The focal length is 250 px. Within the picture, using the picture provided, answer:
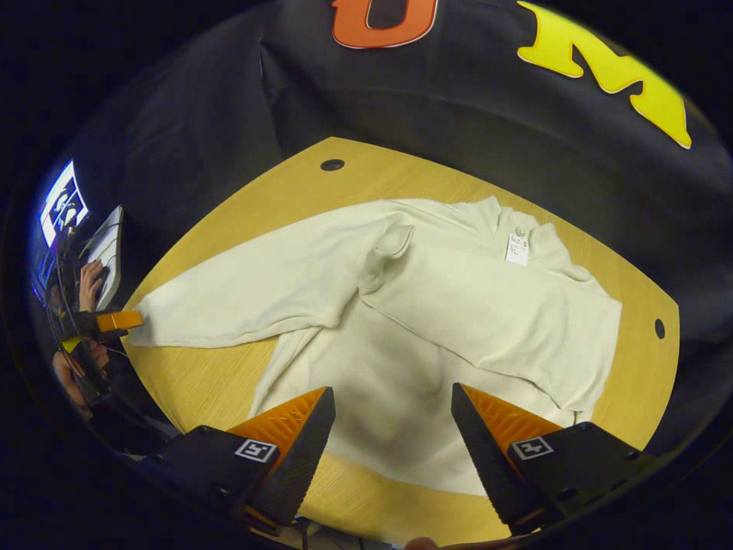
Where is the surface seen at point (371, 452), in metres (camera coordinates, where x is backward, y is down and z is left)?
(-0.199, 0.216, 0.002)

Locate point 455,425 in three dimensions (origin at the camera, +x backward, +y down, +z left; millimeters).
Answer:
(-205, 186, -91)

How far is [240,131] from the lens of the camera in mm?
582

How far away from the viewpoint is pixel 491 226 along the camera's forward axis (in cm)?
38.1

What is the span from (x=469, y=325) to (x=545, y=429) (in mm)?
223

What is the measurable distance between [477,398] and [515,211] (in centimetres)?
43.5

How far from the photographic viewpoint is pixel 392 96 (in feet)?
1.41

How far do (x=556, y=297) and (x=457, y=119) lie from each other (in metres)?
0.45

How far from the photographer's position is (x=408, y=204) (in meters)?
0.41

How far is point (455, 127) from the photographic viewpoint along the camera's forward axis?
16.47 inches

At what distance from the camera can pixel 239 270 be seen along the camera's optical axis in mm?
363

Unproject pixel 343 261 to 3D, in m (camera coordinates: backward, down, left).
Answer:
(-0.323, -0.020, 0.031)

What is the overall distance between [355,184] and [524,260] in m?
0.36

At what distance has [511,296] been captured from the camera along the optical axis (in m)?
0.30

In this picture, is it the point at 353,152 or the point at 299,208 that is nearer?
the point at 299,208

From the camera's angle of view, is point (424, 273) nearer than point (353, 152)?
Yes

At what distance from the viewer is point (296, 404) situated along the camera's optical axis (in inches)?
4.62

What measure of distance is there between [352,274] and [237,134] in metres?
0.71

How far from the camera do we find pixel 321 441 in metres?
0.10

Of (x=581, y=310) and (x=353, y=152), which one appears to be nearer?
(x=581, y=310)

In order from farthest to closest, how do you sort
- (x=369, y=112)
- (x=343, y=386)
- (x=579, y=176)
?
(x=369, y=112)
(x=579, y=176)
(x=343, y=386)

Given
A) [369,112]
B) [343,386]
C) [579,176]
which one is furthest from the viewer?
[369,112]

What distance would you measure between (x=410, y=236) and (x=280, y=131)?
2.320 feet
